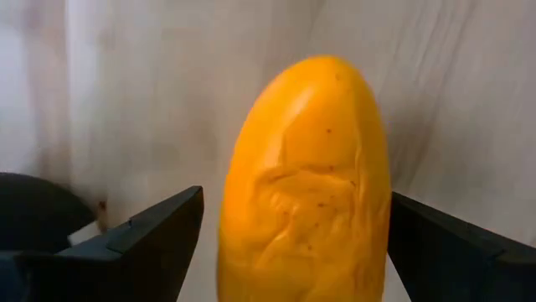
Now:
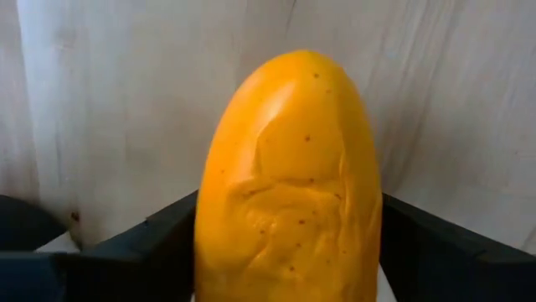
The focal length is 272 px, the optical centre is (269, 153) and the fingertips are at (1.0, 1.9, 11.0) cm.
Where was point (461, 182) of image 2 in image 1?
[467, 182]
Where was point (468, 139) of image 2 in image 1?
[475, 142]
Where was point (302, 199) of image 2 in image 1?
[322, 185]
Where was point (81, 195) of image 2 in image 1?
[109, 184]
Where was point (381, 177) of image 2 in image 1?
[392, 172]
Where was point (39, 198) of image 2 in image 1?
[71, 184]
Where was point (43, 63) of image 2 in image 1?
[85, 61]
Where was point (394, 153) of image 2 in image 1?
[405, 154]
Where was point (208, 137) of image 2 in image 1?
[236, 129]
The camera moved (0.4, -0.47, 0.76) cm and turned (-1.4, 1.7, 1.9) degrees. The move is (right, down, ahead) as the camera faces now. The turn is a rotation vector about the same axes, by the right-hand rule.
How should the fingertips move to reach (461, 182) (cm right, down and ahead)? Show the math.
Match in image 1: (467, 182)
Lens distortion: small
With the camera's turn undone = (467, 182) rotated by (1.4, -1.7, -1.9) degrees = (455, 168)
Disparity in y = 168 − 182 = -14 px
Pixels from centre = 168 − 153 = 15 px
Depth = (focal length × move down − pixels from centre × move ahead) ÷ disparity = (272 × (-0.47) − 15 × 0.76) ÷ (-14) = (-127.84 − 11.4) ÷ (-14) = -139.24 ÷ (-14) = 9.9 cm
Right of the camera = (x − centre x) × depth ÷ focal length = (461 − 269) × 9.9 ÷ 272 = 7.0 cm
Down from the camera = (y − centre y) × depth ÷ focal length = (182 − 153) × 9.9 ÷ 272 = 1.1 cm
From the fingertips = (right, down, depth) − fingertips = (7.0, 1.1, 9.9) − (1.0, 1.9, 11.0) = (6.0, -0.8, -1.1) cm
Would the fingertips close on that exact spot? no
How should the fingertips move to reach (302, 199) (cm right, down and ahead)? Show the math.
Match in image 1: (322, 185)
Lens distortion: small
With the camera's turn undone = (322, 185) rotated by (1.4, -1.7, -1.9) degrees = (314, 177)
Disparity in y = 177 − 199 = -22 px
Pixels from centre = 177 − 153 = 24 px
Depth = (focal length × move down − pixels from centre × move ahead) ÷ disparity = (272 × (-0.47) − 24 × 0.76) ÷ (-22) = (-127.84 − 18.24) ÷ (-22) = -146.08 ÷ (-22) = 6.6 cm
Right of the camera = (x − centre x) × depth ÷ focal length = (302 − 269) × 6.6 ÷ 272 = 0.8 cm
Down from the camera = (y − centre y) × depth ÷ focal length = (199 − 153) × 6.6 ÷ 272 = 1.1 cm
From the fingertips = (right, down, depth) − fingertips = (0.8, 1.1, 6.6) − (1.0, 1.9, 11.0) = (-0.2, -0.8, -4.4) cm
Would the fingertips close on that exact spot? no
